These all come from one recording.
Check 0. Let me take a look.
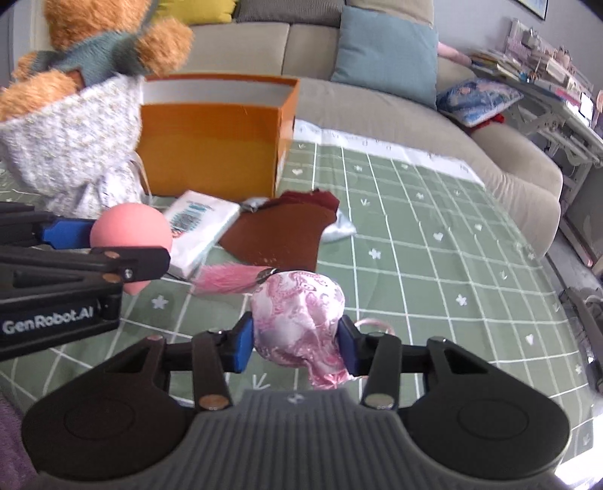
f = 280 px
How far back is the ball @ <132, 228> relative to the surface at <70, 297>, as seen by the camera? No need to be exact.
67 mm

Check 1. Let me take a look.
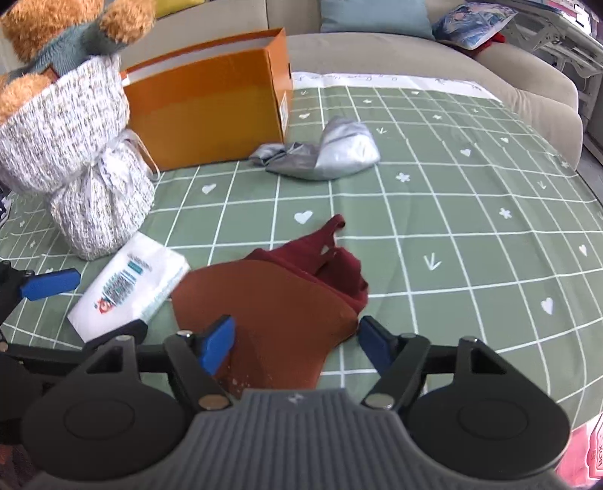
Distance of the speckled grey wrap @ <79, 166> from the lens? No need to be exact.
158 mm

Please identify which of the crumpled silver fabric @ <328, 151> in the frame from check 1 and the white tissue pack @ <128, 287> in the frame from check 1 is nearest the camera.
The white tissue pack

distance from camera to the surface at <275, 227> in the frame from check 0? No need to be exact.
259 mm

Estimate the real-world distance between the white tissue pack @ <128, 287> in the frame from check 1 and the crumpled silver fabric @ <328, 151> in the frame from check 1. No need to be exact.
195 mm

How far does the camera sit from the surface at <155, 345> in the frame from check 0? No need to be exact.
86 mm

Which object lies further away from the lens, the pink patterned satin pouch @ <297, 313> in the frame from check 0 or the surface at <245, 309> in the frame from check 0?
The surface at <245, 309> in the frame from check 0

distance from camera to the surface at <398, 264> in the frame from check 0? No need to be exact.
277 mm

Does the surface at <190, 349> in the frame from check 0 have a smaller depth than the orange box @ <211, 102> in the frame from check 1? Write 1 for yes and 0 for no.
1

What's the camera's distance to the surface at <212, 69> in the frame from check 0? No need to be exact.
1007 mm

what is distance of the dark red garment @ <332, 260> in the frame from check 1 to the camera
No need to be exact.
182 mm

